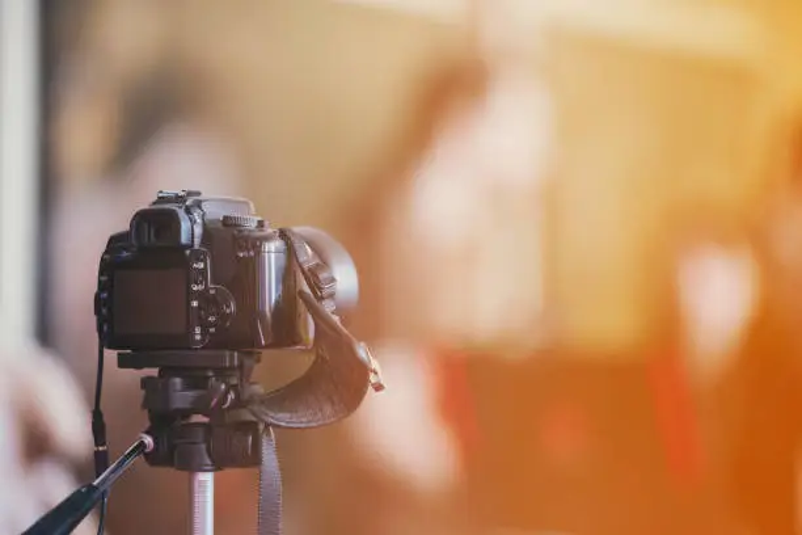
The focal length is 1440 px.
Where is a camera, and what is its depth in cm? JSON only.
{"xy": [215, 279], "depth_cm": 87.9}
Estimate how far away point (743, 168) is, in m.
1.01
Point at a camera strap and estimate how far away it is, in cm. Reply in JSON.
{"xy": [328, 366], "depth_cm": 88.0}
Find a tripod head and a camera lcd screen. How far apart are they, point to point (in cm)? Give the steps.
Tripod head: at (199, 408), depth ≈ 87.5 cm
Camera lcd screen: at (150, 302), depth ≈ 87.5 cm
Offset in the image plane ≈ 7.1 cm
Depth offset = 87.5 - 87.5 = 0.0 cm
Straight-line distance = sqrt(offset in the image plane^2 + depth offset^2) = sqrt(7.1^2 + 0.0^2) = 7.1 cm
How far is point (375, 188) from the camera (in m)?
1.11
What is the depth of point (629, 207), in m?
1.04
